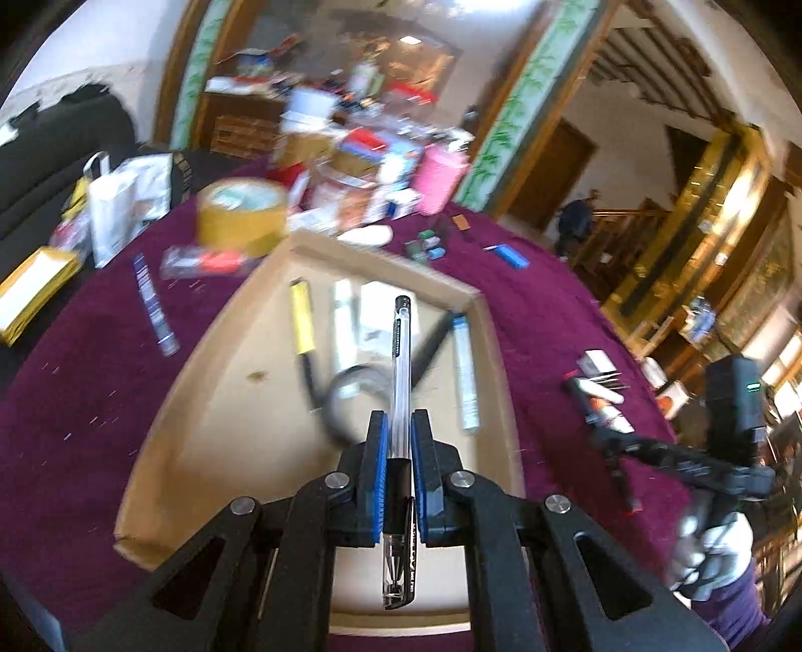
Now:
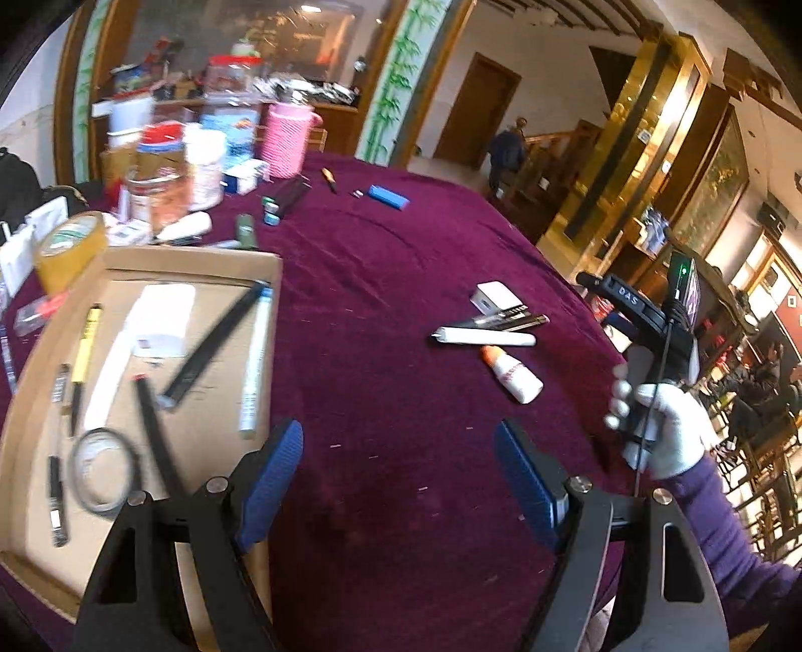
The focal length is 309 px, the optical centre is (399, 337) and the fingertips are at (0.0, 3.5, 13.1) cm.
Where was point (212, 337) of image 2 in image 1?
[431, 346]
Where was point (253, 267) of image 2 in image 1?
[453, 296]
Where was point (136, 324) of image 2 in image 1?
[366, 315]
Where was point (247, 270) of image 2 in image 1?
[447, 297]
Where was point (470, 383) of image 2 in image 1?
[588, 423]
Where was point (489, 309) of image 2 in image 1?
[592, 371]
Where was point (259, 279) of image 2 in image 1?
[455, 307]
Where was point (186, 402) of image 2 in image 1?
[415, 396]
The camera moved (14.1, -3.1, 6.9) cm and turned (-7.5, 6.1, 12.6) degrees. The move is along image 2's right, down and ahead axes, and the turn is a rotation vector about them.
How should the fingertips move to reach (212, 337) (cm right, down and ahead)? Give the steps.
Match in image 1: (431, 346)
Lens distortion: too large to triangulate
Estimated depth ≈ 20.7 cm
Right of the camera ≈ -14.4 cm
Down from the camera ≈ 0.0 cm
From the fingertips = (right, down, depth) - fingertips = (-14.4, 0.0, 20.7) - (0.0, 3.5, 13.1) = (-14.4, -3.5, 7.6) cm
Would the fingertips close on that exact spot? no
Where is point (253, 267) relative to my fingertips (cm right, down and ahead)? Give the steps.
Match in image 1: (453, 296)
Lens distortion: too large to triangulate
Estimated depth ≈ 25.4 cm
Right of the camera ≈ -13.2 cm
Down from the camera ≈ -6.3 cm
From the fingertips = (right, down, depth) - fingertips = (-13.2, -6.3, 25.4) - (0.0, 3.5, 13.1) = (-13.2, -9.8, 12.3) cm
Would the fingertips close on that exact spot? no
